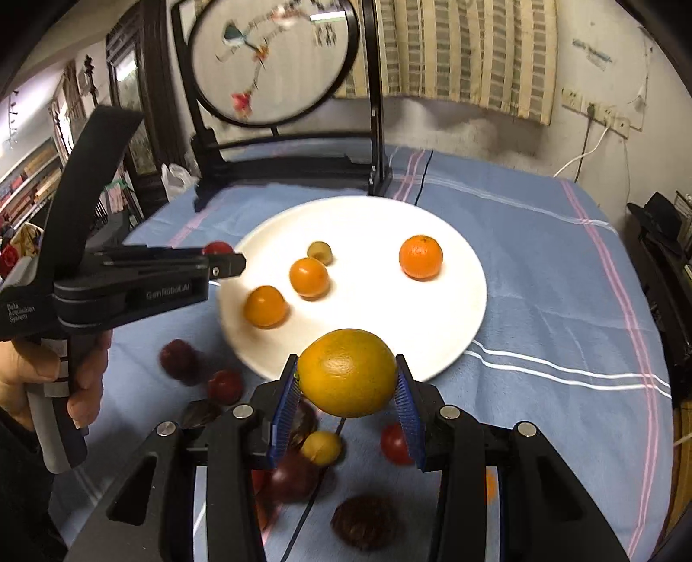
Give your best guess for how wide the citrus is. A grasp on the citrus requires a jaw opening of about 4.0 cm.
